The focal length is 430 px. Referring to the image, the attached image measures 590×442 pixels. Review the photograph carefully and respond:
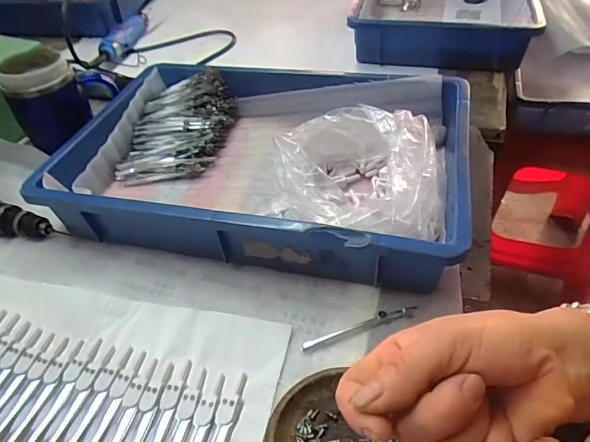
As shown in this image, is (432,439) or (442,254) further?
(442,254)

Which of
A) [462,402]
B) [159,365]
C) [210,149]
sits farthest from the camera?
[210,149]

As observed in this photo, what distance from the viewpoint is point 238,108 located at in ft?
2.019

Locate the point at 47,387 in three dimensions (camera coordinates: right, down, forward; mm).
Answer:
(-204, 137, 355)

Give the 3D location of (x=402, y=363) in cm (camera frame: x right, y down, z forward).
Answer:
(5.2, 6.9, 21.0)

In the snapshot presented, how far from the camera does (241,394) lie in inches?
13.33

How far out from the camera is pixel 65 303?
416 millimetres

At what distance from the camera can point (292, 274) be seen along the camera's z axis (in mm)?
420

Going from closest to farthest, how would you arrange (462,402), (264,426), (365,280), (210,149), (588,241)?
1. (462,402)
2. (264,426)
3. (365,280)
4. (210,149)
5. (588,241)

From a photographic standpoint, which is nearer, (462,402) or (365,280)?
(462,402)

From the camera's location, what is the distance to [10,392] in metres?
0.356

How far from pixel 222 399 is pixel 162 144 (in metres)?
0.353

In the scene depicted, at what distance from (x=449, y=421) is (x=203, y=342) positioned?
230mm

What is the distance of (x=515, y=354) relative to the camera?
21.1cm

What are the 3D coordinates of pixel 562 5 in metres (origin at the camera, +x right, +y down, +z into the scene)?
(0.633, -0.509, 1.020)

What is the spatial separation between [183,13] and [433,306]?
3.731ft

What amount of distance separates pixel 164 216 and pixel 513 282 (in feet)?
3.229

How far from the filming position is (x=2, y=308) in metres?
0.420

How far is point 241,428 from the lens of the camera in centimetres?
32.0

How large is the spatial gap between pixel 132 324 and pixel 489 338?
12.15 inches

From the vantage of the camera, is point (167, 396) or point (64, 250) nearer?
point (167, 396)

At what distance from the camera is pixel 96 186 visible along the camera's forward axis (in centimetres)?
52.6

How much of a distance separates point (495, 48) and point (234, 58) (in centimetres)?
47.1
